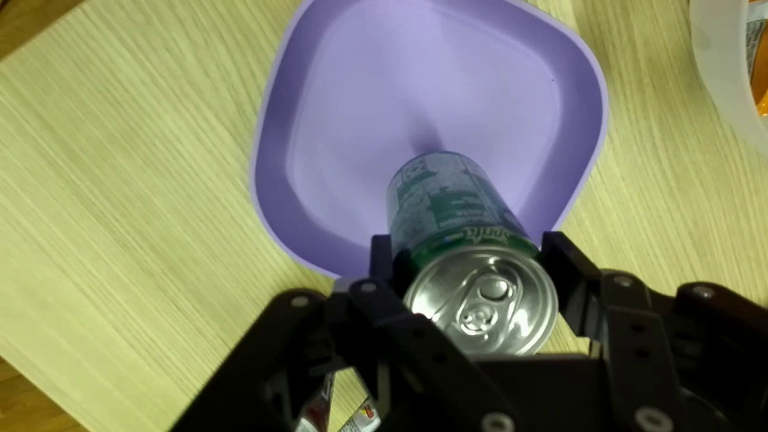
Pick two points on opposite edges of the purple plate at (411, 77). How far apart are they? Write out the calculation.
Real size ≈ 19.1 cm
Edge pixels: (256, 138), (603, 138)
Size in the image = 603 - 256 = 347 px
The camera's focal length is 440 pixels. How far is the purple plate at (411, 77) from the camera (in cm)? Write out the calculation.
Depth = focal length * real size / size in the image = 440 * 19.1 / 347 = 24.2 cm
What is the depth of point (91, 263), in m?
0.307
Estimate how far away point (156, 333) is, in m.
0.333
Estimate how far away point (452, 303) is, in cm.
14.7
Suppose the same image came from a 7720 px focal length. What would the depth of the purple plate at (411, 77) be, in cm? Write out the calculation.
Depth = focal length * real size / size in the image = 7720 * 19.1 / 347 = 424.9 cm
